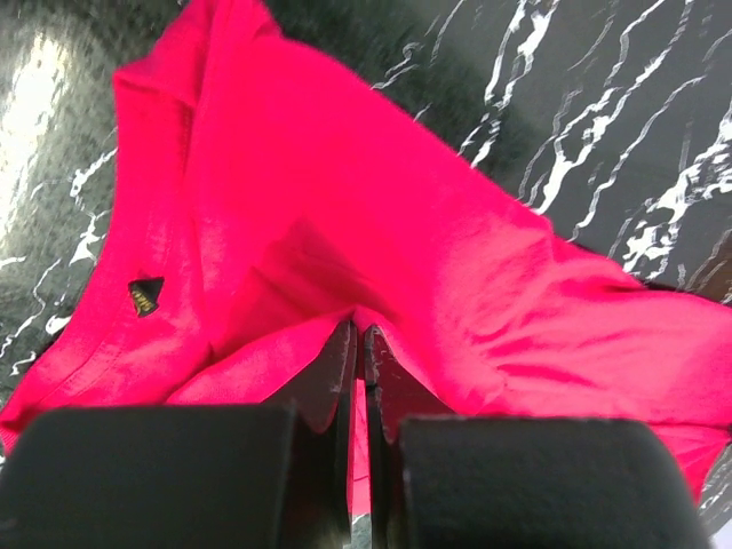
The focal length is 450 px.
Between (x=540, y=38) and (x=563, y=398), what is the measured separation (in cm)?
23.9

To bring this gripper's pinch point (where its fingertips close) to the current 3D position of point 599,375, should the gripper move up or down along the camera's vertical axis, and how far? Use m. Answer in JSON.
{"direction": "down", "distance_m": 0.051}

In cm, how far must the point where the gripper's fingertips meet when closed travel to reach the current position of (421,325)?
9.1

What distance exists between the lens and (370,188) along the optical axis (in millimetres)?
188

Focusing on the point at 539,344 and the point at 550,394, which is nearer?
the point at 539,344

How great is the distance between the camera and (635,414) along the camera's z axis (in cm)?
36.6

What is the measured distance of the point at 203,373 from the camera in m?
0.20

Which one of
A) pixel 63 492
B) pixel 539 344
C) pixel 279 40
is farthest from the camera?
pixel 539 344

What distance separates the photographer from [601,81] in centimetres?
21.7

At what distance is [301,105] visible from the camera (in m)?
0.16

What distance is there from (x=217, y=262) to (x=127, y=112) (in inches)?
2.44

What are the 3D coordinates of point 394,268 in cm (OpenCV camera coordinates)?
(1.2, -0.5, 21.2)

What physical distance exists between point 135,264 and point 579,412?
31.9cm

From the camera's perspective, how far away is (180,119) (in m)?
0.15

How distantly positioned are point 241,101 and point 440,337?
155mm

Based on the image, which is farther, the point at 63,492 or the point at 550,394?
the point at 550,394

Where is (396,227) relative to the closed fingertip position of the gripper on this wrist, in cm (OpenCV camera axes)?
(1.5, -4.3, 5.2)

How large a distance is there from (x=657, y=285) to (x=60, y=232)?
1.161 ft

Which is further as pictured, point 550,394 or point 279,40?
point 550,394

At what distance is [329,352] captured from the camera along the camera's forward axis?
0.11 metres

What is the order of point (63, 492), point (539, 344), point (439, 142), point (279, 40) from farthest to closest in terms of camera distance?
point (539, 344) → point (439, 142) → point (279, 40) → point (63, 492)

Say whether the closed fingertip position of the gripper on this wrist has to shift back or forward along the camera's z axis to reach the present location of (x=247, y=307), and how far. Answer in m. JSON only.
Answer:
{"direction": "forward", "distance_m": 0.044}

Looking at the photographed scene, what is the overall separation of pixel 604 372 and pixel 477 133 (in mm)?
214

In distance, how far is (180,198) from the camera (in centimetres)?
16.7

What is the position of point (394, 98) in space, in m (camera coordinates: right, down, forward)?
(0.011, -0.075, 0.185)

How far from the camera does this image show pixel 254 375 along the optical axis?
195 mm

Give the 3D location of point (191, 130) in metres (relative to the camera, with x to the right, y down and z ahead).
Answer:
(-0.062, -0.052, 0.156)
